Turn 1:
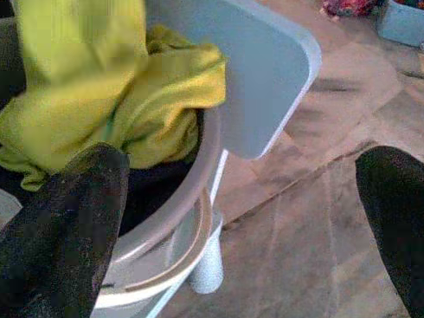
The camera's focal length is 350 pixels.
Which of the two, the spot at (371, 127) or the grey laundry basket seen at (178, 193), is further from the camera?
spot at (371, 127)

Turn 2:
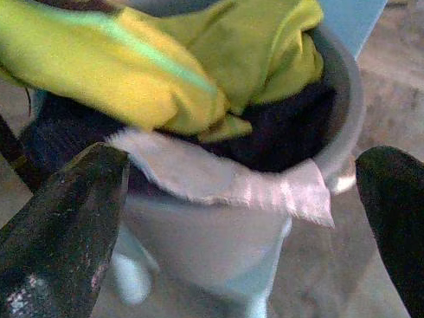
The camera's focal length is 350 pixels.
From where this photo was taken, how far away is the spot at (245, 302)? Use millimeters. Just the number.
517

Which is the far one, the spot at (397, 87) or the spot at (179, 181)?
spot at (397, 87)

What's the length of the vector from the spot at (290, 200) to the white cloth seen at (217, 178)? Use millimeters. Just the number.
50

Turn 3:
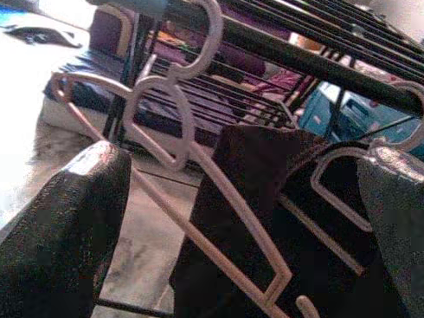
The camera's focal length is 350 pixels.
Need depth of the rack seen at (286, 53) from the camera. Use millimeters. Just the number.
261

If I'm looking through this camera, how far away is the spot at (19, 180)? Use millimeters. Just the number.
1100

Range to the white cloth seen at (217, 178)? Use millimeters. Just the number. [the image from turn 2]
235

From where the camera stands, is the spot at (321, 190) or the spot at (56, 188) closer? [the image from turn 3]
spot at (56, 188)

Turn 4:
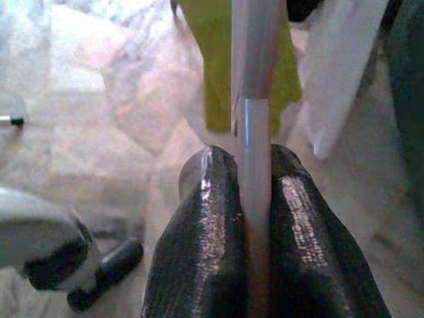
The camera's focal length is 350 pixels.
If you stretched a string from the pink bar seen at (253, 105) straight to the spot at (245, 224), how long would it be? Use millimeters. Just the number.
23

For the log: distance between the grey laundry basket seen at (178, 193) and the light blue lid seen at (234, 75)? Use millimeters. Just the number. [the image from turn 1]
174

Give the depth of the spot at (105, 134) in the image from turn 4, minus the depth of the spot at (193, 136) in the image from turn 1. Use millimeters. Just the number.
618

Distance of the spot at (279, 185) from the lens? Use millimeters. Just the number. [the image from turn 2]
224

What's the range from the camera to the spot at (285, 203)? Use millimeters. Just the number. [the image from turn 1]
921

